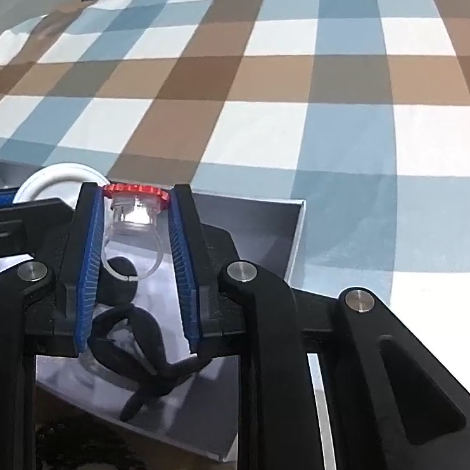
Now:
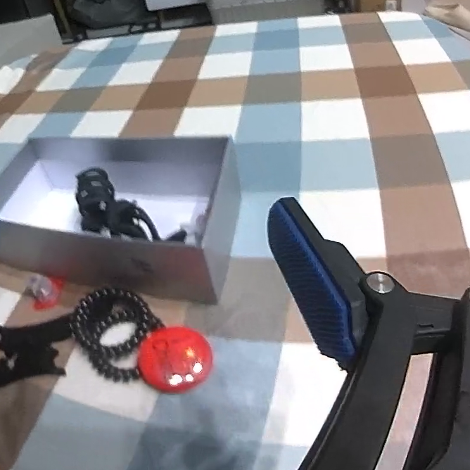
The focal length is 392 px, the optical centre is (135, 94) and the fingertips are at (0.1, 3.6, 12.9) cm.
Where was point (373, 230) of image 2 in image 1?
out of view
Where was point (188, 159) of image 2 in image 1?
[242, 227]
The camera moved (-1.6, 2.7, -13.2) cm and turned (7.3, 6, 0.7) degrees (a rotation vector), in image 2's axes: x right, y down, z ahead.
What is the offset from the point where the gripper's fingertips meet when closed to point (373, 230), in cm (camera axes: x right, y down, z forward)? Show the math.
Same point in image 1: out of view, so can't triangulate
Estimated depth ~ 22.1 cm
Right of the camera ~ 16.3 cm
Down from the camera ~ 9.3 cm
From the fingertips = (right, down, depth) - fingertips = (16.3, 9.3, 22.1) - (0.1, 3.6, 12.9) = (16.2, 5.7, 9.2) cm
Between the fingers? no
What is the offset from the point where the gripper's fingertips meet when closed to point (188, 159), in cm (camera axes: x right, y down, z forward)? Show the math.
Same point in image 1: (242, 227)
Lens distortion: large, but it has little effect on this depth
Corrected for the turn = (242, 227) rotated by (-7.3, -6, -0.7) degrees = (205, 280)
Disparity in y = 280 - 159 = 121 px
Pixels from centre = 280 - 94 = 186 px
Depth = (focal length * move down - pixels from centre * move ahead) / disparity = (392 * 2.7 - 186 * (-13.2)) / 121 = (1058.4 - (-2455.2)) / 121 = 3513.6 / 121 = 29.0 cm
Right of the camera = (x - centre x) * depth / focal length = (188 - 135) * 29.0 / 392 = 3.9 cm
Down from the camera = (y - centre y) * depth / focal length = (159 - 94) * 29.0 / 392 = 4.8 cm
From the fingertips = (right, down, depth) - fingertips = (3.9, 4.8, 29.0) - (0.1, 3.6, 12.9) = (3.8, 1.2, 16.1) cm
Between the fingers? no
